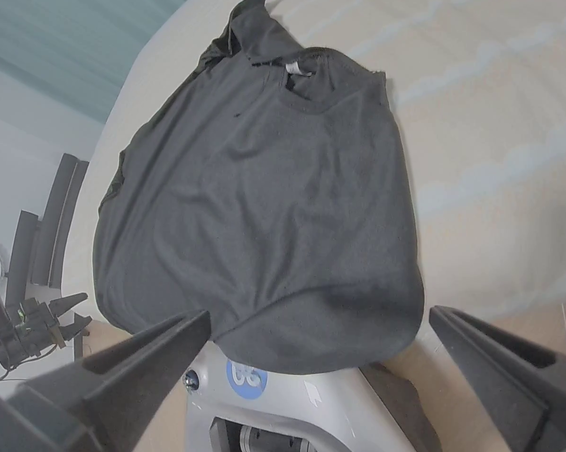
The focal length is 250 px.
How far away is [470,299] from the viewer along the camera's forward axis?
0.342 feet

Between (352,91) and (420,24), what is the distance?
91 mm

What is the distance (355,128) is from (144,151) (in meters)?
0.411

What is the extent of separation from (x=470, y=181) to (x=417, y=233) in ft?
0.134

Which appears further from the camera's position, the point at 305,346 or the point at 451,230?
the point at 305,346

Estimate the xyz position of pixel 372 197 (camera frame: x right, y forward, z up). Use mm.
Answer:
(53, 137, 16)

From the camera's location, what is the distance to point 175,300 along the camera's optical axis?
9.92 inches

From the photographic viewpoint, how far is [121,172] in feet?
1.555

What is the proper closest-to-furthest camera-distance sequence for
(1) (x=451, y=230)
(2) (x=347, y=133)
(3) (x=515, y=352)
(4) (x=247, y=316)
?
(3) (x=515, y=352)
(1) (x=451, y=230)
(2) (x=347, y=133)
(4) (x=247, y=316)

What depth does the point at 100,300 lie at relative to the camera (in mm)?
428

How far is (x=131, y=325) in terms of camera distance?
344mm

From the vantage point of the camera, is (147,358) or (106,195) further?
(106,195)

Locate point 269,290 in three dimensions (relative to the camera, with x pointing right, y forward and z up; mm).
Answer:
(-10, 176, -46)

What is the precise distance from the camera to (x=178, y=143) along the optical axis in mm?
329

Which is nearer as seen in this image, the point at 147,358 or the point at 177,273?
the point at 147,358

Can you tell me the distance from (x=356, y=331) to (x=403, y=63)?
18.9cm

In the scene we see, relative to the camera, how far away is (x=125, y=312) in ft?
1.120

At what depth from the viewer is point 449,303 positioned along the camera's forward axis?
0.111 meters

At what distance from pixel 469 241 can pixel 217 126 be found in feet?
0.896

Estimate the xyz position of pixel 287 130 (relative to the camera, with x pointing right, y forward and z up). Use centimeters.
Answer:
(0.2, 19.8, 8.0)

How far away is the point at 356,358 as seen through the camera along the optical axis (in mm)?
144

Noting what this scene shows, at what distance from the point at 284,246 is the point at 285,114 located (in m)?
0.116

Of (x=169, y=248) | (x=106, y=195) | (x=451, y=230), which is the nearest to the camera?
(x=451, y=230)
